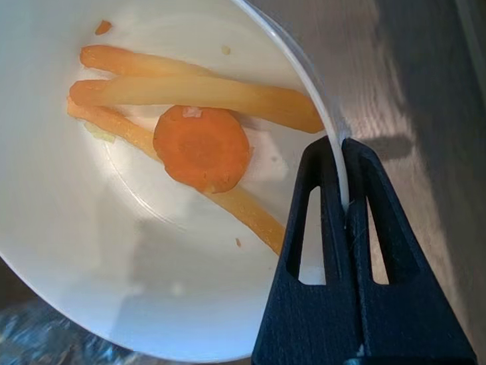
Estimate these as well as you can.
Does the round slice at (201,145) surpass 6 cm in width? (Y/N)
N
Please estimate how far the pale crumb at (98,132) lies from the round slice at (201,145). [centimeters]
4.7 cm
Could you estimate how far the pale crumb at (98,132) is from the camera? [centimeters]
15.6 cm
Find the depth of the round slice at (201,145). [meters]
0.138 m
